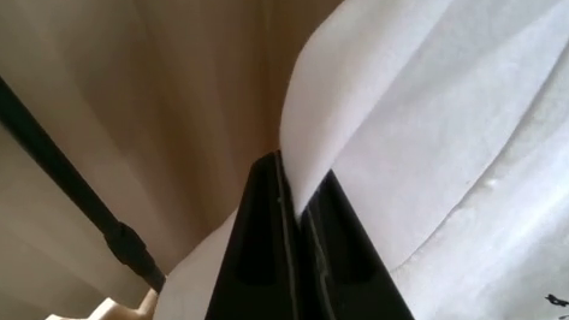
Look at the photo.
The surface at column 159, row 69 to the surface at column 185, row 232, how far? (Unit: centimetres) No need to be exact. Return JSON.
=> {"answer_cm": 53}
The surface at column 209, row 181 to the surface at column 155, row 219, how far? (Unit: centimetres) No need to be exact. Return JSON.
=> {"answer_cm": 17}
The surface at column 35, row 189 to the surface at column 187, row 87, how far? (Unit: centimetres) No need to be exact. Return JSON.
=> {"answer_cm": 33}
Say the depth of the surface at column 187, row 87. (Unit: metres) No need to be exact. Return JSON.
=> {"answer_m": 0.65}
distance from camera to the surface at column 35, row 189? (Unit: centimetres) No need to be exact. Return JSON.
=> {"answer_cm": 67}
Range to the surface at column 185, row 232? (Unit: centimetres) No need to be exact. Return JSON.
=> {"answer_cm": 100}
